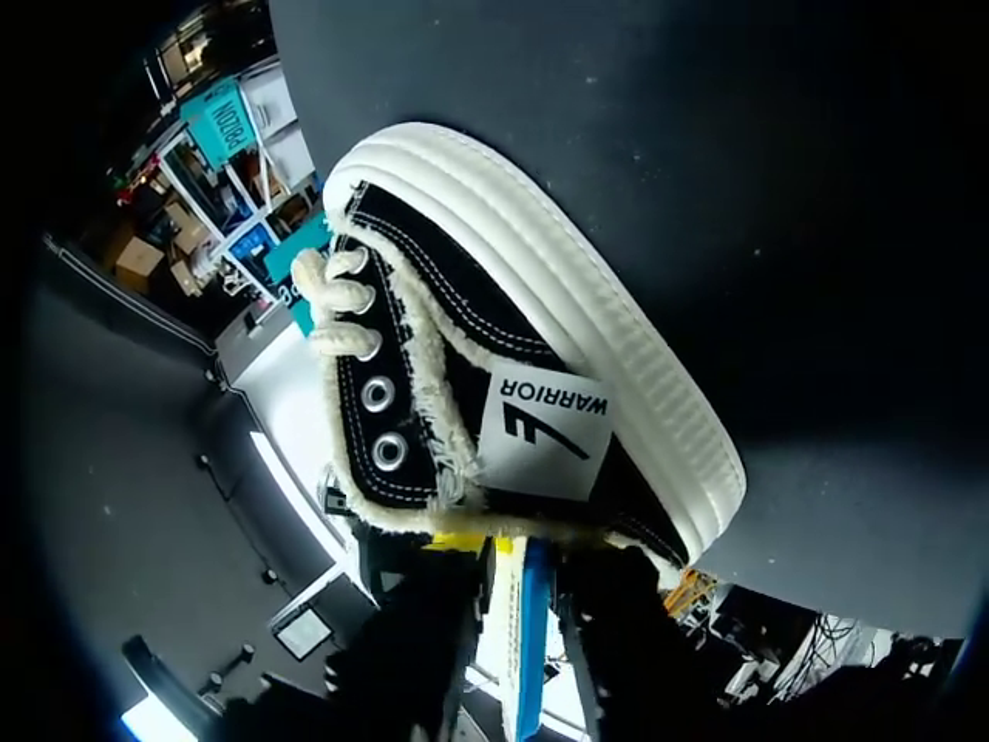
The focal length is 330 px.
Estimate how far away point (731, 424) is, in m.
0.092
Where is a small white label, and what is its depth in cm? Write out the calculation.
Pixel: (547, 418)
Endpoints: (483, 421), (606, 446)
Size in pixels = sqrt((606 - 483)**2 + (446 - 421)**2) = 126 px
True size ~ 3.6 cm
Distance = focal length * true size / size in pixels = 330 * 3.6 / 126 = 9.4 cm
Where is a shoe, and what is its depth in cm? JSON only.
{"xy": [458, 274], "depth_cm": 9.3}
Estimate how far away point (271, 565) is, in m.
2.234
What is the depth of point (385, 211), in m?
0.094
